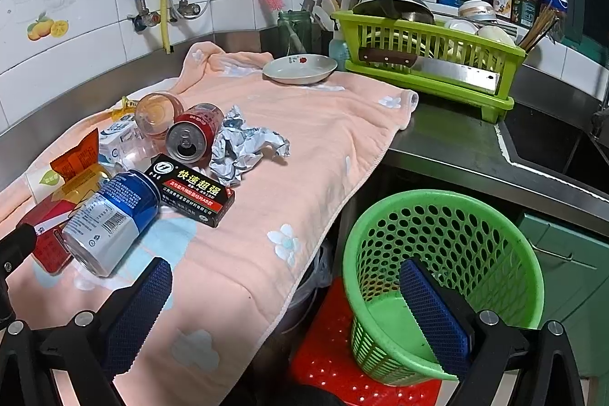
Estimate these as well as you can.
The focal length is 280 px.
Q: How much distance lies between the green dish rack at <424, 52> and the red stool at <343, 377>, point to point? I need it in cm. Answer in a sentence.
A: It's about 62.6 cm.
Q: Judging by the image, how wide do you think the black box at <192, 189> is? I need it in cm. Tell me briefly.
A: 4.8 cm
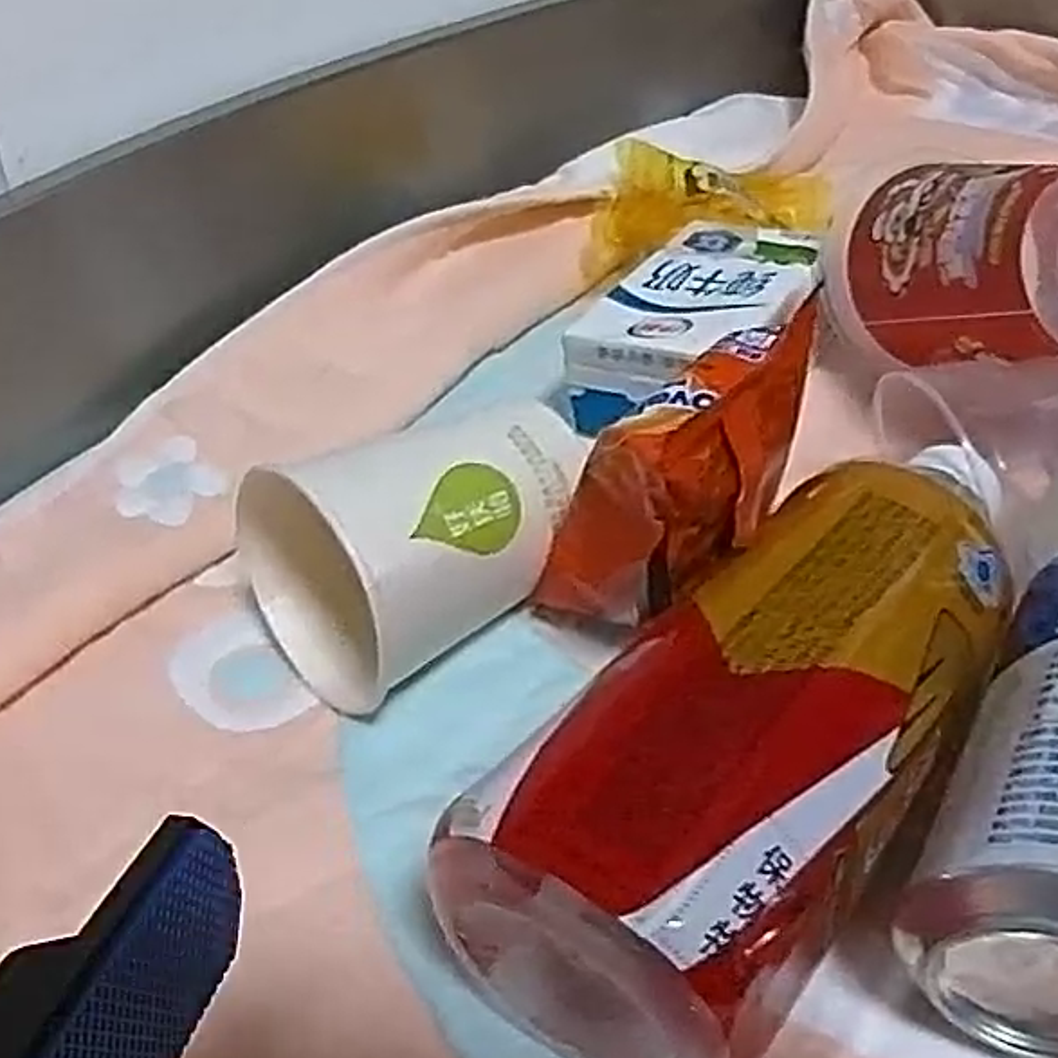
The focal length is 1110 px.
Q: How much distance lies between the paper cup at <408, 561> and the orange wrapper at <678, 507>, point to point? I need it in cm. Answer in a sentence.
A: It's about 6.7 cm.
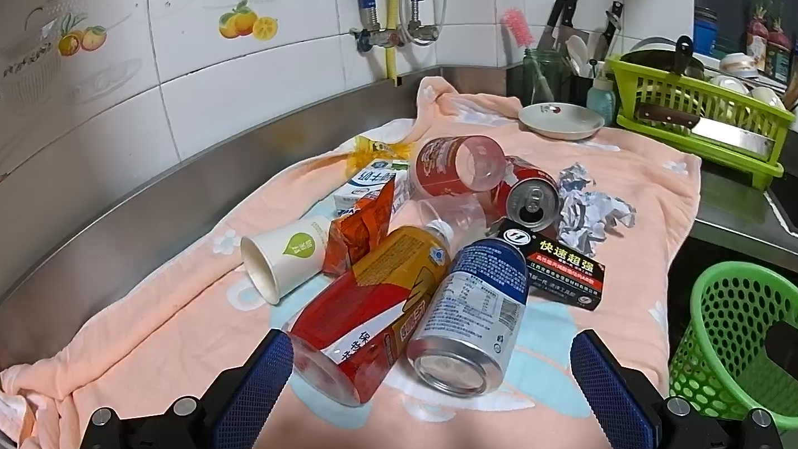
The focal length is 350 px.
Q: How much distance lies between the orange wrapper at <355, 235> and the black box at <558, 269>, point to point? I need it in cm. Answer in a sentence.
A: It's about 17.0 cm.
